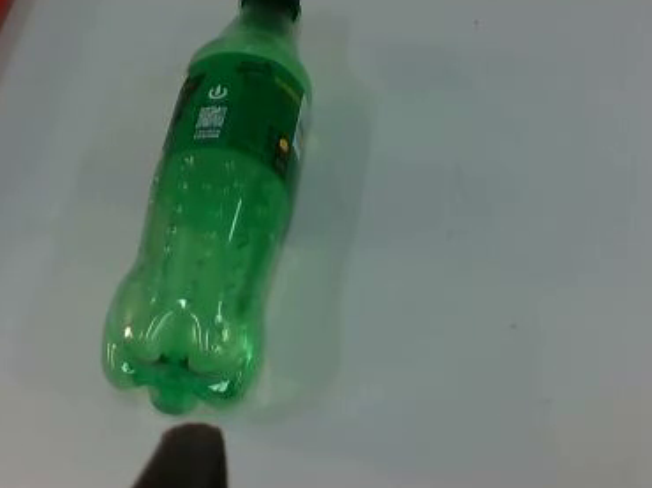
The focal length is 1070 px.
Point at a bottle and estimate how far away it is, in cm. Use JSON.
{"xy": [182, 337], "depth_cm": 40.9}
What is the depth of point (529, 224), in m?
0.50
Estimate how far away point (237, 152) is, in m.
0.45
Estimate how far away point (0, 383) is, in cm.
44.8
